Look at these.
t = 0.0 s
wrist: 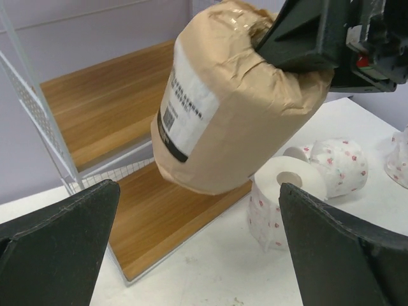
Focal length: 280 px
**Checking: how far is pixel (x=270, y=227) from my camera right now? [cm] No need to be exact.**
I'd estimate 42 centimetres.

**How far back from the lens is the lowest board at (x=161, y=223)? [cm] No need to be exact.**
Approximately 49 centimetres.

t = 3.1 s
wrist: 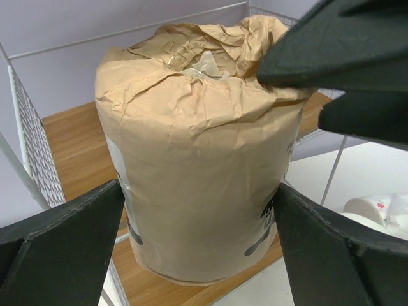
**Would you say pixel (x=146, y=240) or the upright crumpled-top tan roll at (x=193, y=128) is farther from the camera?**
Looks like pixel (x=146, y=240).

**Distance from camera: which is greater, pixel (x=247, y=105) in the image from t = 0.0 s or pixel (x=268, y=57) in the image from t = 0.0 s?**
It's pixel (x=268, y=57) in the image from t = 0.0 s.

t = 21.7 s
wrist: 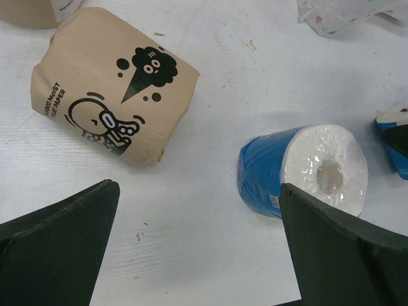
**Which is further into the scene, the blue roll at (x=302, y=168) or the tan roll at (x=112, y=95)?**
The farther one is the blue roll.

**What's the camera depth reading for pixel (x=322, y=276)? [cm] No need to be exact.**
Estimated at 9 centimetres.

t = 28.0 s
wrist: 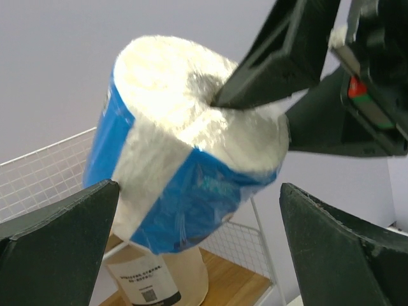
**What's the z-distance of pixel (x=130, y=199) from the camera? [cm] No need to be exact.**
It's 15 centimetres away.

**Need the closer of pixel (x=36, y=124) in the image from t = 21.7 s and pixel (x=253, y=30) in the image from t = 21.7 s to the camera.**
Pixel (x=36, y=124) in the image from t = 21.7 s is the nearer one.

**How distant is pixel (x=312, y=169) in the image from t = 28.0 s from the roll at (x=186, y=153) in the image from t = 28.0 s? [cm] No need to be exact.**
The distance is about 51 centimetres.

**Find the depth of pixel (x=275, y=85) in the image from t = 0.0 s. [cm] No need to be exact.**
Approximately 16 centimetres.

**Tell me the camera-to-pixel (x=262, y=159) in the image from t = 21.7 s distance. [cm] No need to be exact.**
30 centimetres, roughly.

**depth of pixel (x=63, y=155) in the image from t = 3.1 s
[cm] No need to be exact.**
27 centimetres, roughly.

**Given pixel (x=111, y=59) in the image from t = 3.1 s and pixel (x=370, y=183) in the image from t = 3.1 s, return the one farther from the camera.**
Pixel (x=370, y=183) in the image from t = 3.1 s, by depth.

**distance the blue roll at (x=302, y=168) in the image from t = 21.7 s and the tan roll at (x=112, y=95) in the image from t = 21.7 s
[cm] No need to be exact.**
Just about 18 centimetres.

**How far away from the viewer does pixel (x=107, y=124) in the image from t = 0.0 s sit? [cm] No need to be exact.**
I'd estimate 31 centimetres.

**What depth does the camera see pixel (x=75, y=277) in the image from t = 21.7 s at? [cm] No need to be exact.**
I'd say 10 centimetres.

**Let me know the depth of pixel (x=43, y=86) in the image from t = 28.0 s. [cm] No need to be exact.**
It's about 35 centimetres away.

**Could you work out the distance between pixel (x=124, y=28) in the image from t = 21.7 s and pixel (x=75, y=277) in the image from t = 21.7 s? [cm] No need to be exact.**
Looks like 20 centimetres.

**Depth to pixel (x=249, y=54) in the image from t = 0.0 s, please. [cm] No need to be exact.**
Close to 17 centimetres.

